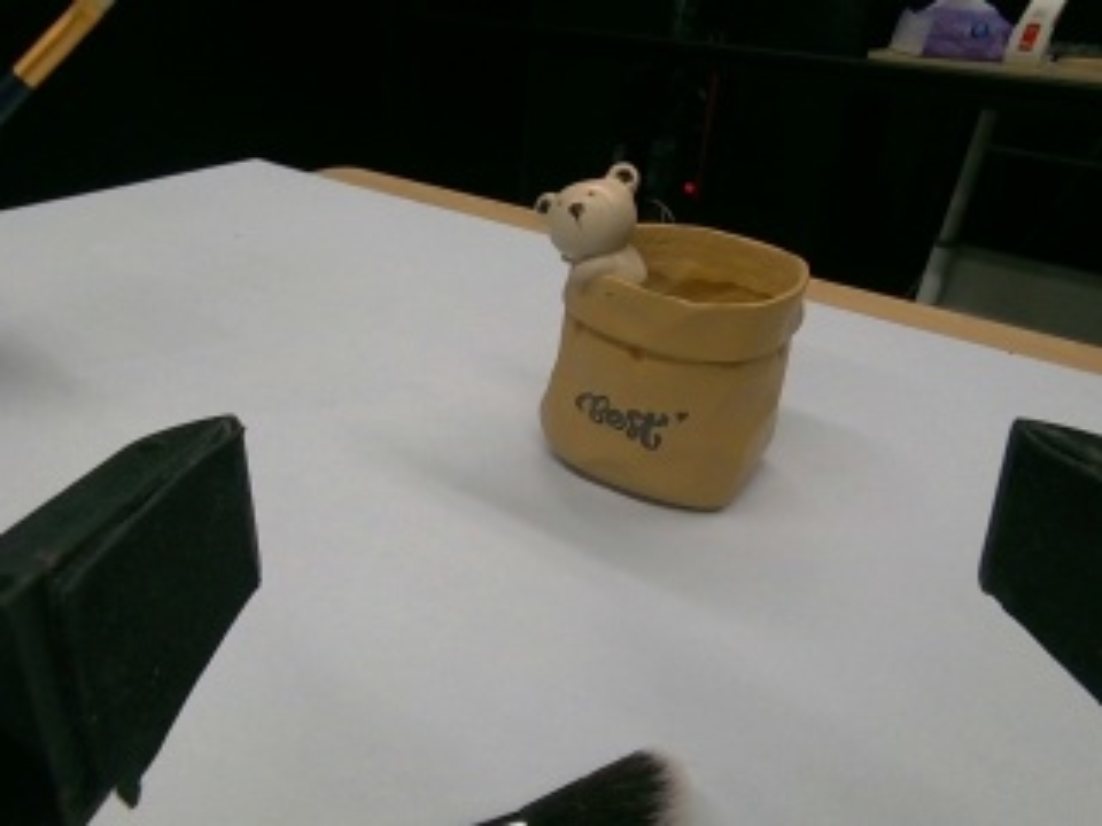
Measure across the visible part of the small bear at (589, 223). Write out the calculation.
True size ≈ 2.9 cm
Edges: (586, 179), (593, 275)
Size in pixels = √((593 − 586)² + (275 − 179)²) = 96 px
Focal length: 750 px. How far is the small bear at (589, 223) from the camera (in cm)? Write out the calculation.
Distance = focal length × true size ÷ size in pixels = 750 × 2.9 ÷ 96 = 22.7 cm
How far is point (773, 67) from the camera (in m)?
1.047
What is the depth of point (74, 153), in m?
1.135
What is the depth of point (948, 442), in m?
0.298
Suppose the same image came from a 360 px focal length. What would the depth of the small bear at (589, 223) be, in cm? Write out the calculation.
Distance = focal length × true size ÷ size in pixels = 360 × 2.9 ÷ 96 = 10.9 cm
